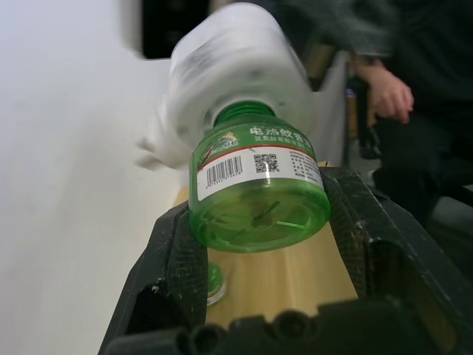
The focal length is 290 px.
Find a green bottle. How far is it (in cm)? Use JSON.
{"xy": [259, 199], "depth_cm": 7.4}
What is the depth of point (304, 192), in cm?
7.5
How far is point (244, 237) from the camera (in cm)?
9.0
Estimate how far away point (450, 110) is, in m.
0.86
